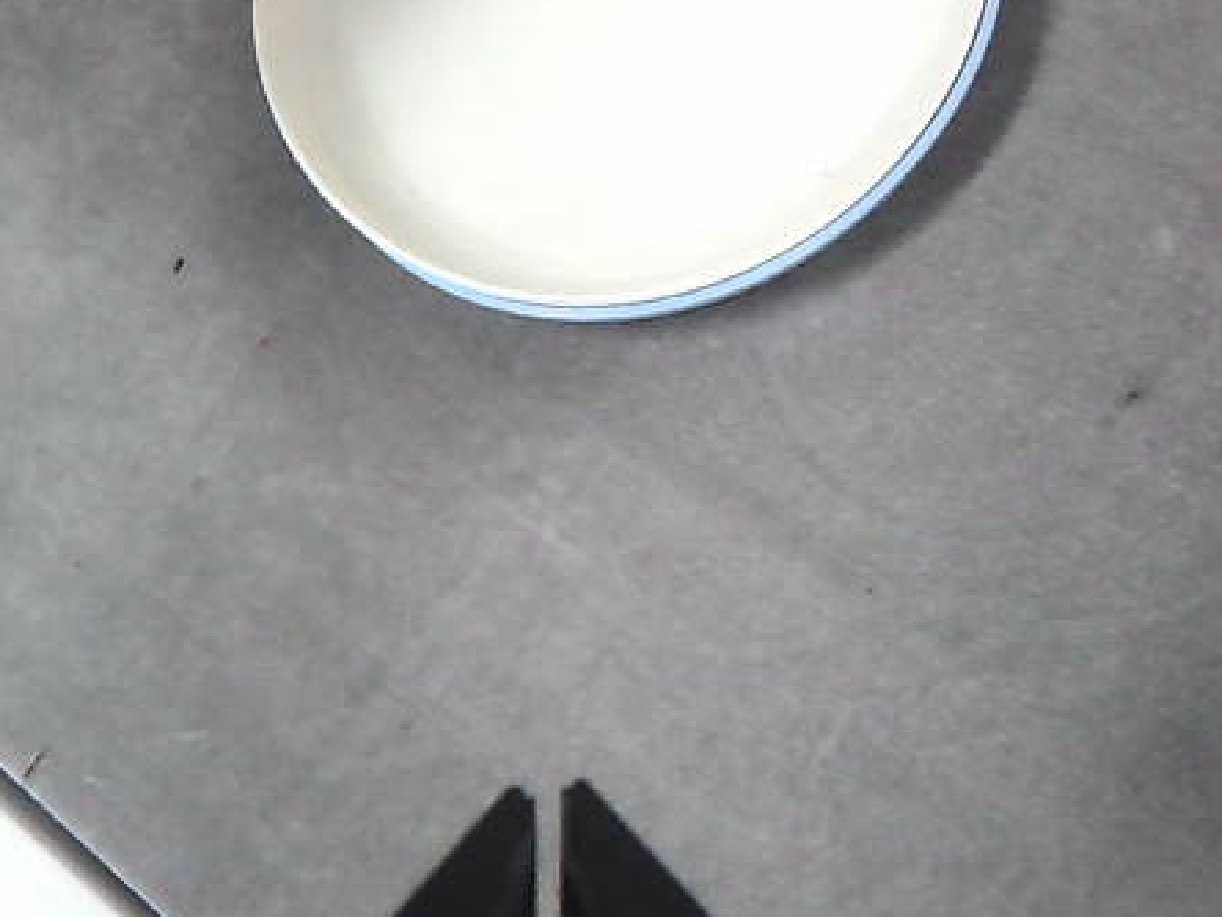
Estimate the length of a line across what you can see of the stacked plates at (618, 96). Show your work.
True size ~ 19.0 cm
Opposite edges: (268, 96), (964, 96)
Size in pixels = 964 - 268 = 696 px
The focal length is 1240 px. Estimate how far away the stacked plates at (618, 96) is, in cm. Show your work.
Depth = focal length * true size / size in pixels = 1240 * 19.0 / 696 = 33.9 cm
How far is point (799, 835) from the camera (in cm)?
30.2
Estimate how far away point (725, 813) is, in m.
0.307
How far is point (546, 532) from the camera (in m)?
0.338
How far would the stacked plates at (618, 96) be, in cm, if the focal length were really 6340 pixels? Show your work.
Depth = focal length * true size / size in pixels = 6340 * 19.0 / 696 = 173.1 cm
